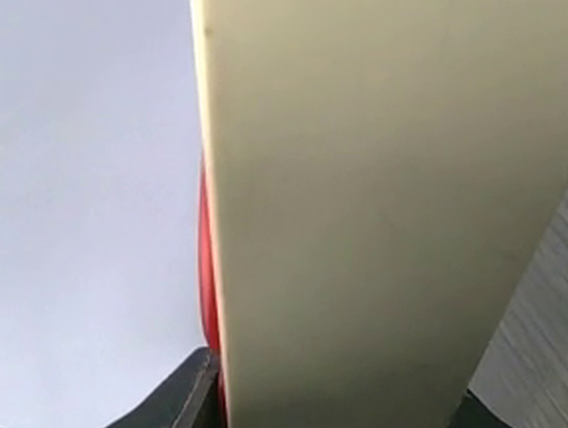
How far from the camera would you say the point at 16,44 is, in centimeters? 40.4 cm.
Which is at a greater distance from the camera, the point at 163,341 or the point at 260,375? The point at 163,341.
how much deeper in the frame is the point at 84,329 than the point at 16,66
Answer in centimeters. 12.0 cm.
